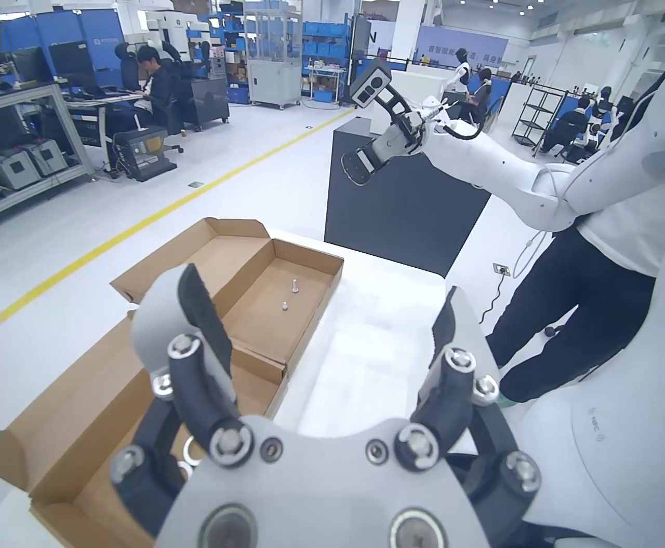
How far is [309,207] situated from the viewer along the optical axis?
2.38 m

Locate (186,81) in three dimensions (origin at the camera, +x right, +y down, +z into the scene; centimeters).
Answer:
(-198.1, -281.0, 337.8)

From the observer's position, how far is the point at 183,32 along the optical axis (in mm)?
3268

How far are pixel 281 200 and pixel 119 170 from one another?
191.5cm

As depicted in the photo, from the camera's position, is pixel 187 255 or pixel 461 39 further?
pixel 461 39

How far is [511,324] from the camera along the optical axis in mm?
1060

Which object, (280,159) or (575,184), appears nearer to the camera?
(575,184)

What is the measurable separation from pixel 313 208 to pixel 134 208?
1.64m

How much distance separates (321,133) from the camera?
427.0 cm

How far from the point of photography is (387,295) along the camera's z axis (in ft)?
2.16

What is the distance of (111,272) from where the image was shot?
5.302 feet

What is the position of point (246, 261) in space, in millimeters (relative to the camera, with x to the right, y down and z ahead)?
(-193, -39, 617)

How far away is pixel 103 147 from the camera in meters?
2.41

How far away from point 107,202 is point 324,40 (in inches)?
204.02

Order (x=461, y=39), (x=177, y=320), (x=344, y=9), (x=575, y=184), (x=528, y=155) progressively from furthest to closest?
(x=461, y=39)
(x=344, y=9)
(x=528, y=155)
(x=575, y=184)
(x=177, y=320)

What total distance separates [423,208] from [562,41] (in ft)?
23.95

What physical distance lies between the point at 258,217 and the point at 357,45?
529.2cm

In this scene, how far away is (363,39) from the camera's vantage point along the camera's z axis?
5029mm

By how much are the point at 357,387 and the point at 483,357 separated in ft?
1.42

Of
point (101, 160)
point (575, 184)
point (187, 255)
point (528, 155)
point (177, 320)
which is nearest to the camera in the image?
point (177, 320)

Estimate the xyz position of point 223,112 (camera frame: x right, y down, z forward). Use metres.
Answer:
(-1.727, -2.826, 4.138)

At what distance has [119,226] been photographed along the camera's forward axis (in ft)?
6.55

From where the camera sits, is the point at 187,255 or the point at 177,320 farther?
the point at 187,255
